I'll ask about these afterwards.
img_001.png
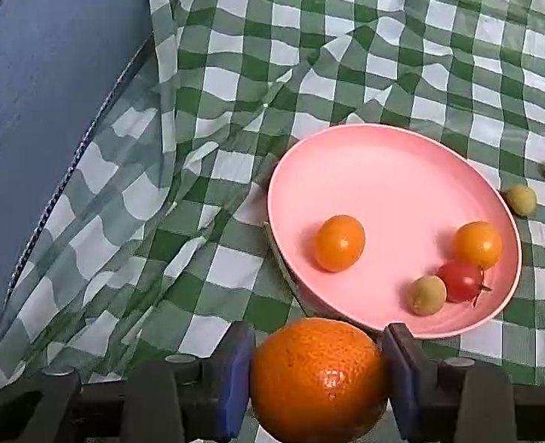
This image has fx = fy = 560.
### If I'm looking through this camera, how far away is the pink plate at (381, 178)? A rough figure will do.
45 cm.

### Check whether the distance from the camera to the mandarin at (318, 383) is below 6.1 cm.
No.

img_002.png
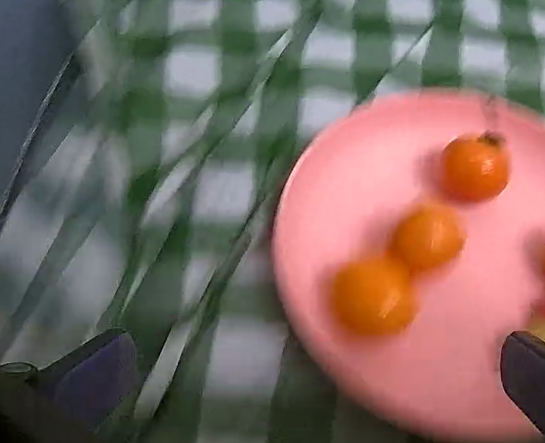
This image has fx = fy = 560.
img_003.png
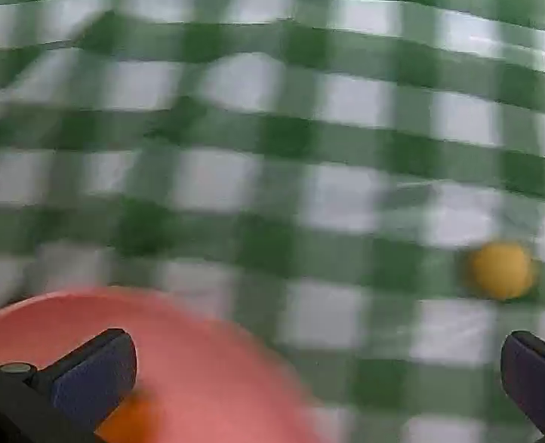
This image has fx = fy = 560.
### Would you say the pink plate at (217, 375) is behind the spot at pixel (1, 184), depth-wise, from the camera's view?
No.

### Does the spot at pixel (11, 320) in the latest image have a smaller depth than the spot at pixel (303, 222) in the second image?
Yes.

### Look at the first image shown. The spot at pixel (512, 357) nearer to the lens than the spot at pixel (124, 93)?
Yes.

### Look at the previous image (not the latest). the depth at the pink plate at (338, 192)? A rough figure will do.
29 cm.

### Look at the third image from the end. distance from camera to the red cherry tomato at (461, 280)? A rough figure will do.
38 cm.

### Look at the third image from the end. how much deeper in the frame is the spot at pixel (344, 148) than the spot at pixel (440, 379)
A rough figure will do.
35 cm.

